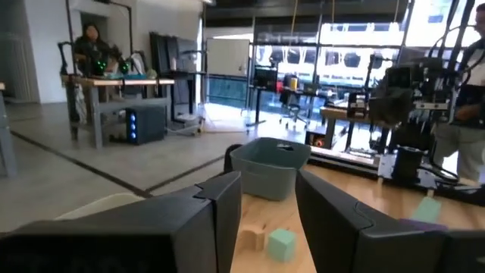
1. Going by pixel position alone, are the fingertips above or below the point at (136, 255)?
above
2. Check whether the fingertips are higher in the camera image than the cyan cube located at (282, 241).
yes
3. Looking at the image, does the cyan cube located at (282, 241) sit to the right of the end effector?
yes
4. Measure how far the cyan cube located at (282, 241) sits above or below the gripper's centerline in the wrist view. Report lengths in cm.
19.2 centimetres down
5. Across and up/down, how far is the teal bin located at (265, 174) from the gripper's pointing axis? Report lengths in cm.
2.9 centimetres right / 17.0 centimetres down
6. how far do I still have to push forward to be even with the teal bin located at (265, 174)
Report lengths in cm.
32.9 centimetres
